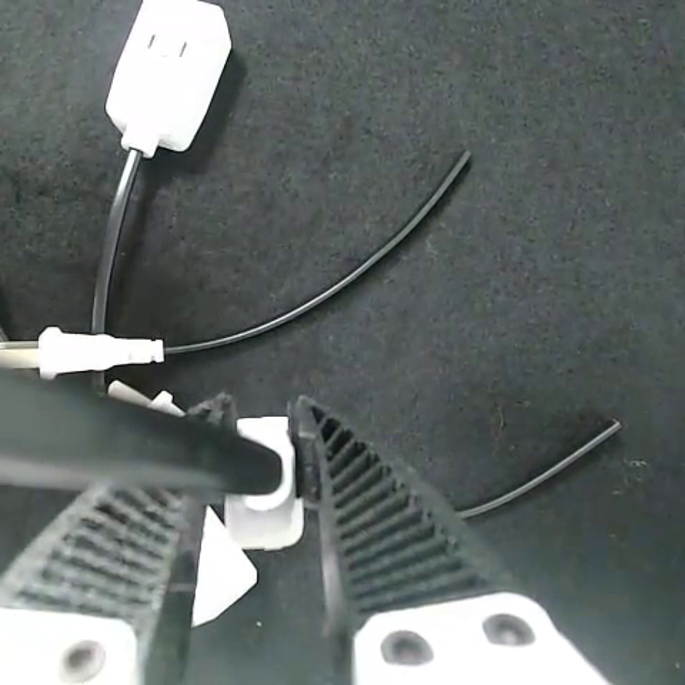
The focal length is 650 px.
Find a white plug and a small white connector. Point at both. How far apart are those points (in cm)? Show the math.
White plug: at (177, 46), depth: about 21.9 cm
Small white connector: at (57, 353), depth: about 20.6 cm
Difference in the image plane: about 10.9 cm
Depth difference = 21.9 - 20.6 = 1.3 cm
Distance = sqrt(difference in the image plane^2 + depth difference^2) = sqrt(10.9^2 + 1.3^2) = 11.0 cm
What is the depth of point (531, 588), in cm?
19.9
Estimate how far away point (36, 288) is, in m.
0.229
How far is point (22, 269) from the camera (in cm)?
23.1
